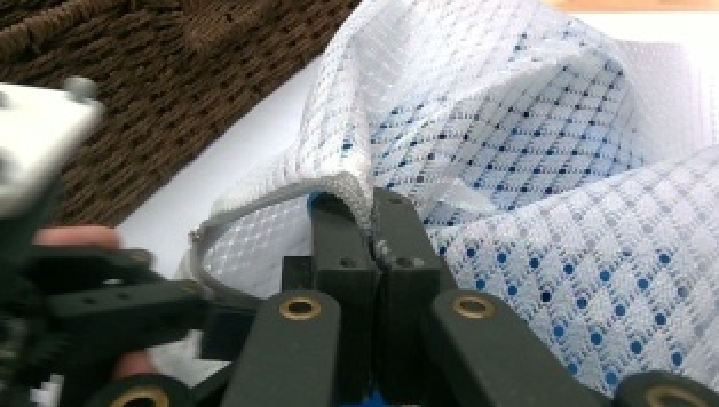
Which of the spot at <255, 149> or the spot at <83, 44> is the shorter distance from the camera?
spot at <83, 44>
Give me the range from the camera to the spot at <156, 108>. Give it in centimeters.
29.5
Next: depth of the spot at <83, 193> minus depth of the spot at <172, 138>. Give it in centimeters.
-4.2
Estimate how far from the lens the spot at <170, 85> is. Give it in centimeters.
29.8
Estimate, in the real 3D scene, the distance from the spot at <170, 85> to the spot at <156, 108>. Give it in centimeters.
1.6
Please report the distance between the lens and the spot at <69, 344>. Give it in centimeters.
10.8
